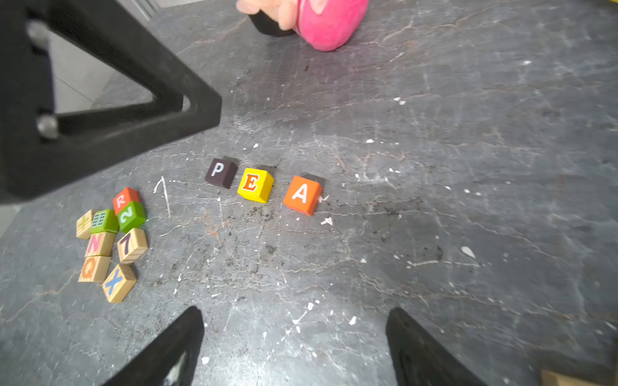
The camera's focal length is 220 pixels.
Q1. If crop_x is updated from the green cube at pixel (132, 216)'s center x to the orange block at pixel (303, 193)'s center x, does the crop move toward the left or right?
(a) right
(b) left
A1. (a) right

Q2. If the robot shifts sideways to the camera's left, does it go toward or away from the green cube at pixel (132, 216)?
(a) away from
(b) toward
A2. (b) toward

